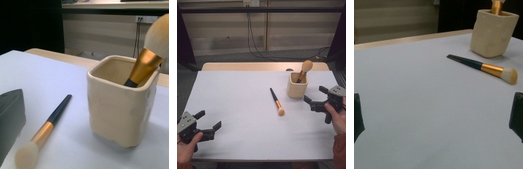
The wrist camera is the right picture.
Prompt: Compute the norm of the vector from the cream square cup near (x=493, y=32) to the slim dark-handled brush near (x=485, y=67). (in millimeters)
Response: Roughly 100 millimeters.

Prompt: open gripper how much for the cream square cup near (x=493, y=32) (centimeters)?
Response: Roughly 9.6 centimeters.

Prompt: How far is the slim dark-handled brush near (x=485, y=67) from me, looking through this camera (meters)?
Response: Roughly 0.359 meters.

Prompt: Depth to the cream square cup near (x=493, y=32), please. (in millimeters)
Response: Roughly 390 millimeters.

